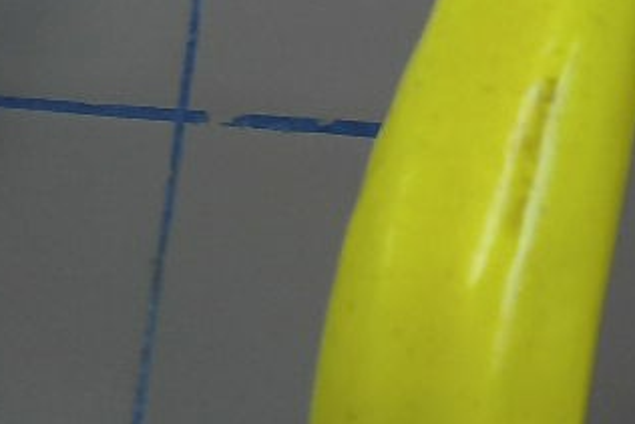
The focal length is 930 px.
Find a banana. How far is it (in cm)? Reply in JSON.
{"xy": [471, 278], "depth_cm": 12.8}
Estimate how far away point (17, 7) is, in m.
0.824
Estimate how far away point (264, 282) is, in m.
0.630
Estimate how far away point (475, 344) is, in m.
0.126
